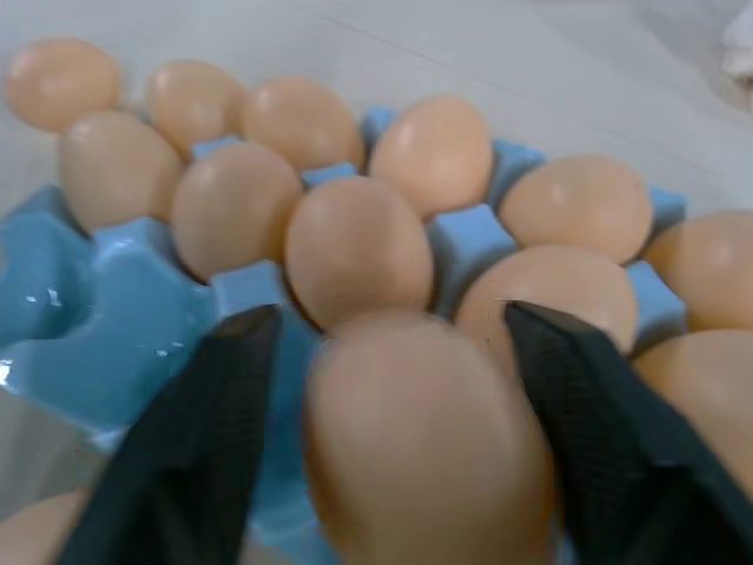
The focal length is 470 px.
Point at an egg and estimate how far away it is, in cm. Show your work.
Pixel: (581, 200)
Opposite edges: (509, 191), (652, 216)
Apparent size = √((652 - 509)² + (216 - 191)²) = 145 px
True size ≈ 4.7 cm
Distance from the camera = focal length · true size / apparent size = 470 · 4.7 / 145 = 15.2 cm
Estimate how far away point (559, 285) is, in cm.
12.2
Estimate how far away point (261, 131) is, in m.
0.168
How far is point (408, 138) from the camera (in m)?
0.157
